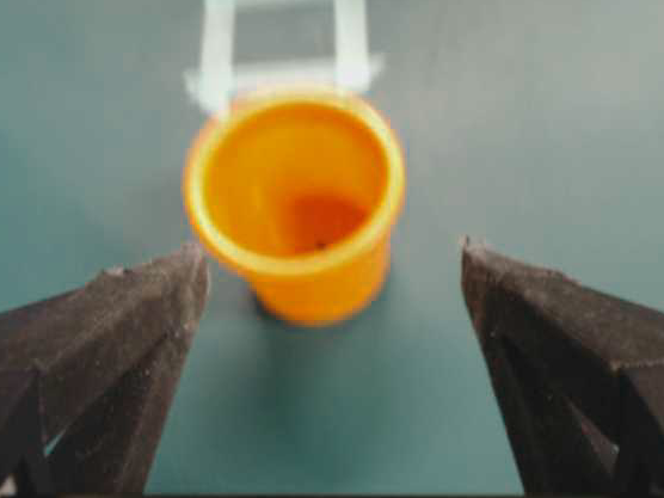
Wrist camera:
What distance separates the spot at (486, 460) from the camera, in cm? -> 21.0 cm
distance the spot at (106, 134) and the spot at (173, 477)
(in cm) -> 13.0 cm
how far away is the spot at (106, 134) from the camera in this shot
(in cm) -> 27.8 cm
How far back from the lens is the spot at (465, 157), in cm? -> 26.0 cm
